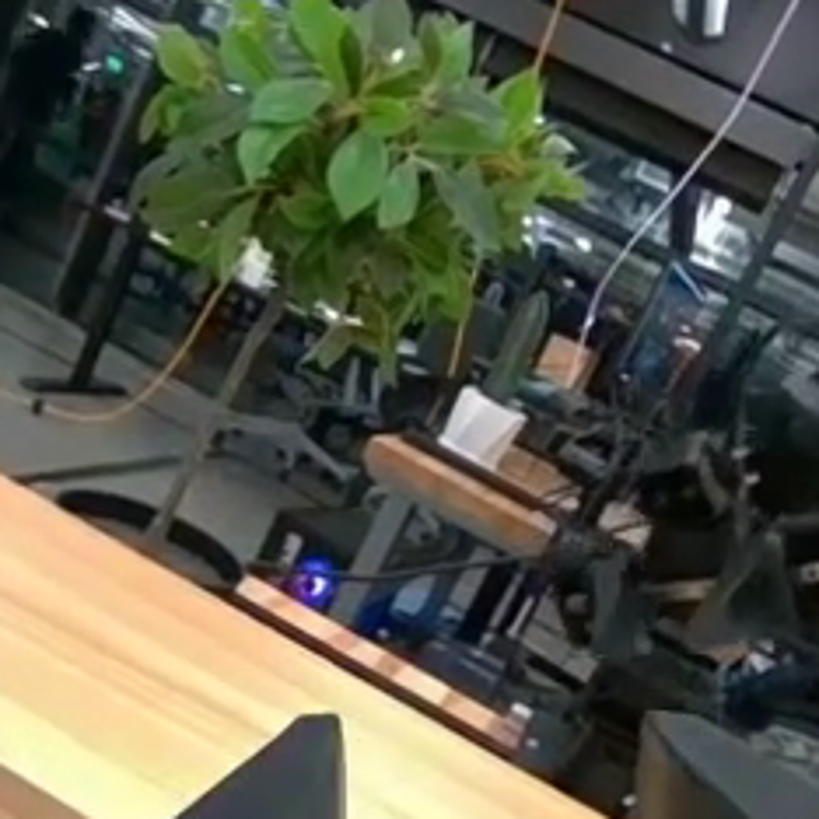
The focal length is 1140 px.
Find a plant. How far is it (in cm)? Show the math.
Pixel: (355, 155)
Opposite edges: (266, 253), (442, 18)
Size in the image = sqrt((442 - 266)^2 + (253 - 18)^2) = 294 px
True size: about 13.8 cm
Distance from the camera = focal length * true size / size in the image = 1140 * 13.8 / 294 = 53.5 cm
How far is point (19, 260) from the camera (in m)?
4.775
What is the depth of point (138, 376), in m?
4.546
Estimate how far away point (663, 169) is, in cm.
446.0
